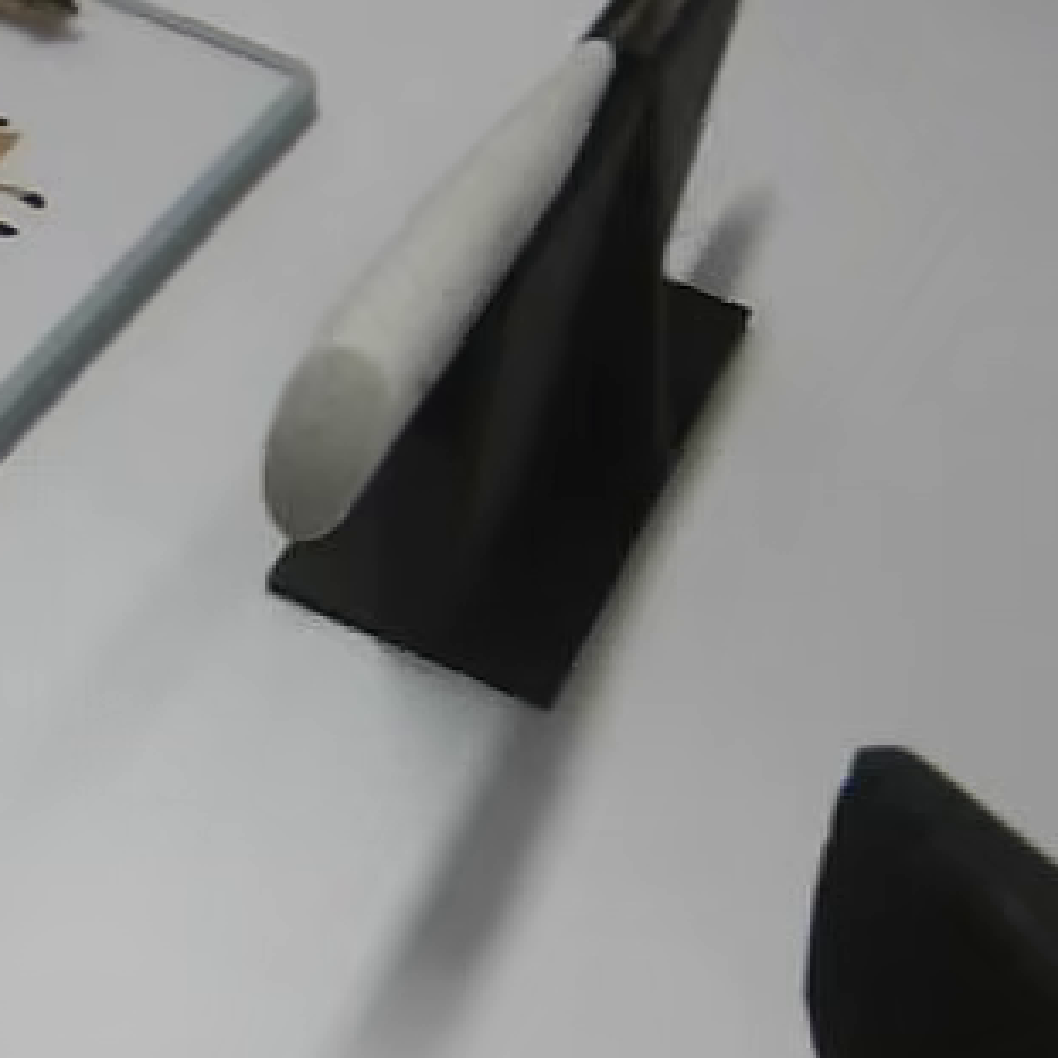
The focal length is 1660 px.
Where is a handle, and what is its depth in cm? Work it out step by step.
Position in the image: (399, 321)
Edge pixels: (385, 247), (478, 310)
Size in the image = sqrt((478 - 385)**2 + (310 - 247)**2) = 112 px
Physical size ~ 1.9 cm
Depth = focal length * physical size / size in the image = 1660 * 1.9 / 112 = 28.2 cm
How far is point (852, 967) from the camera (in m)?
0.11
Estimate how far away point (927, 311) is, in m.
0.51
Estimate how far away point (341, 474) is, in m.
0.26
